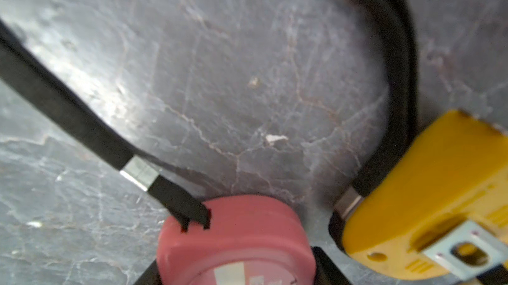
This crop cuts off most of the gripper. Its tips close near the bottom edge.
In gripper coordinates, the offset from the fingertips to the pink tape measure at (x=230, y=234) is 0.2 inches to the left, 1.3 inches up and 0.5 inches back.
